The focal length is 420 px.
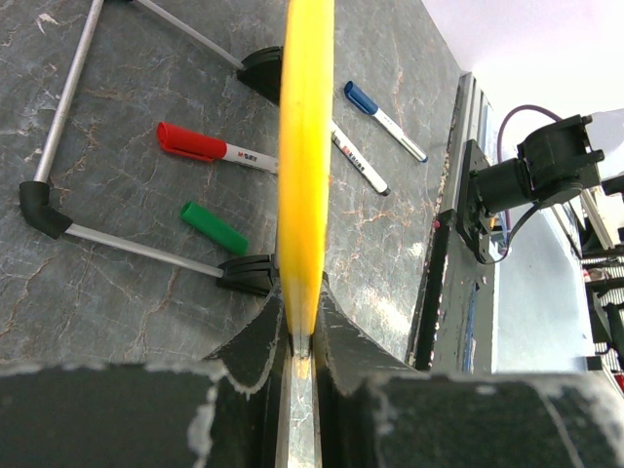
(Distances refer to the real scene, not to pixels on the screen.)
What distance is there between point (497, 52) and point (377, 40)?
0.352 meters

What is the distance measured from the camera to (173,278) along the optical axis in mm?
216

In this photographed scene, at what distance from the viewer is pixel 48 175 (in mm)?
184

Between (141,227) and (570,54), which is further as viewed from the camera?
(570,54)

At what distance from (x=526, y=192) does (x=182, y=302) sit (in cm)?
45.8

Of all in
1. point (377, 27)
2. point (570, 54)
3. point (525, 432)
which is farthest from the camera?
point (570, 54)

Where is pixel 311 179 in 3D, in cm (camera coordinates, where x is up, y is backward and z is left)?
(0.9, -7.0, 0.0)

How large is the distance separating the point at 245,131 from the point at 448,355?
28.3cm

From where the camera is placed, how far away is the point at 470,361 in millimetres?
432

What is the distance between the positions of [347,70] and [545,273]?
22.00 inches

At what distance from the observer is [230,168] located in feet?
0.874

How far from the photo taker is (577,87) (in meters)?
0.740

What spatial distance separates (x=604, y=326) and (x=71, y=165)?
423.0cm

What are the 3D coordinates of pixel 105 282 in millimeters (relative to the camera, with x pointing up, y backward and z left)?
(-22, -190, 94)

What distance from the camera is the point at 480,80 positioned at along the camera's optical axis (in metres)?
0.780

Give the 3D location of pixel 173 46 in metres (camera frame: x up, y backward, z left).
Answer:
(0.116, -0.259, 0.086)

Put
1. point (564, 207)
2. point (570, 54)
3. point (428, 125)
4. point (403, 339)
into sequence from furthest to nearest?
point (564, 207) > point (570, 54) > point (428, 125) > point (403, 339)

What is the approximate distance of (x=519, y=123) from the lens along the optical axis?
2.689 feet

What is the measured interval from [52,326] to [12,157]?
0.073 meters

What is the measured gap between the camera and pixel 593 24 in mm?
663

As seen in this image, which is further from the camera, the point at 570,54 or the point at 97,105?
the point at 570,54

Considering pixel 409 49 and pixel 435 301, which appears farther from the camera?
pixel 409 49

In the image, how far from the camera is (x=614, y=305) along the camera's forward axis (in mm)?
3702
